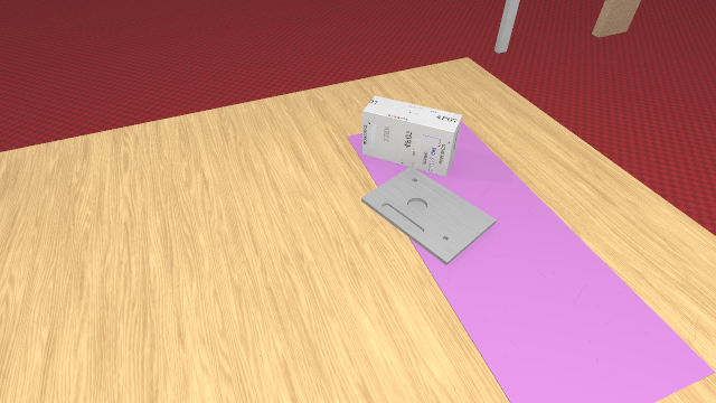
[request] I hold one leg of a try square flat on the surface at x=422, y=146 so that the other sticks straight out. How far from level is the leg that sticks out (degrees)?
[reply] 0
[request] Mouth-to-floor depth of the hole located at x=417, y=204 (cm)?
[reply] 0.7
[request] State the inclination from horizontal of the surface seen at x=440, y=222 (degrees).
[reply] 0
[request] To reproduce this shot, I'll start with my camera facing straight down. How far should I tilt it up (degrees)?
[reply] 46
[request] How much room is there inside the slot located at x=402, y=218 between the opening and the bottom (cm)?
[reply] 0.4
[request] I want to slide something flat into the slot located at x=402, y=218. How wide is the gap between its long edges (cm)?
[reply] 1.5
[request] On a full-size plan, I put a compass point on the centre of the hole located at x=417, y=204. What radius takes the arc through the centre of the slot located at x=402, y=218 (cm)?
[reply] 4.1
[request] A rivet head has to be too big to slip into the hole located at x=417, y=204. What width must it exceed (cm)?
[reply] 3.3
